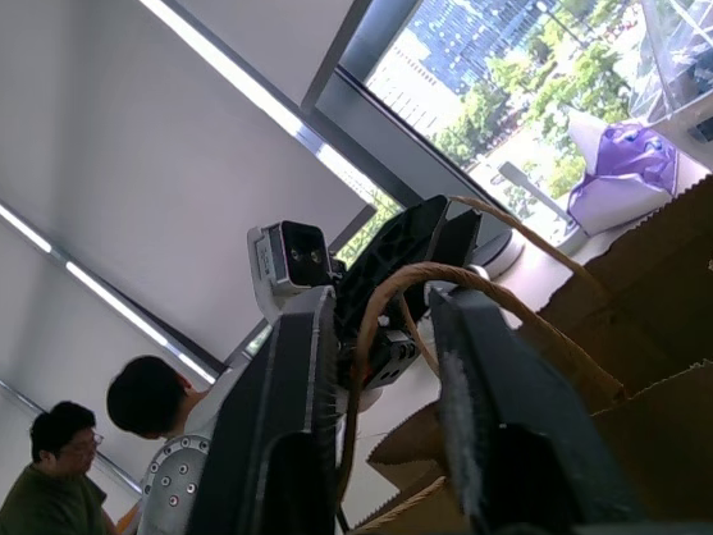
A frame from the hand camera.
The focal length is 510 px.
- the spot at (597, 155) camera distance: 60.4 centimetres
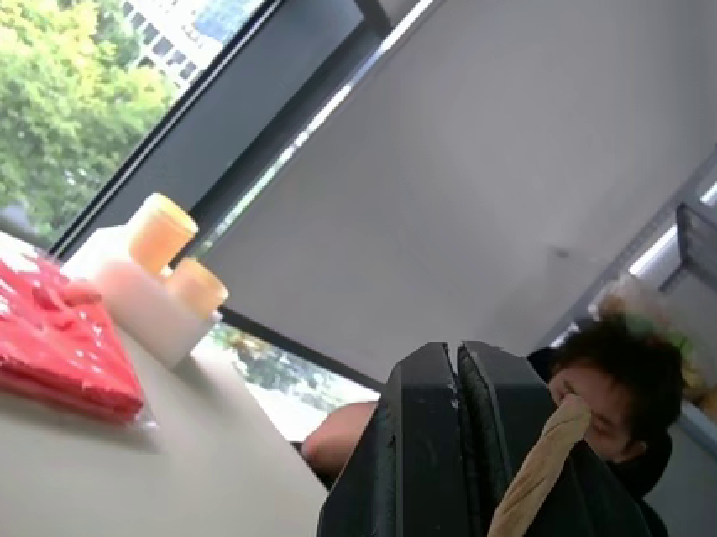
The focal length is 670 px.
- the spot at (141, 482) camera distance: 46.2 centimetres
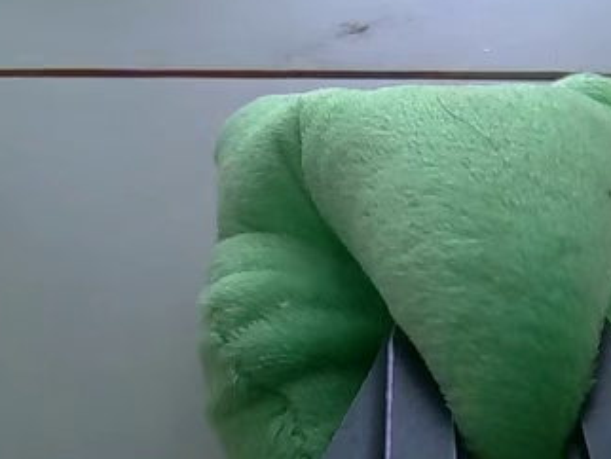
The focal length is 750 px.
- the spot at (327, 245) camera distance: 10.1 centimetres
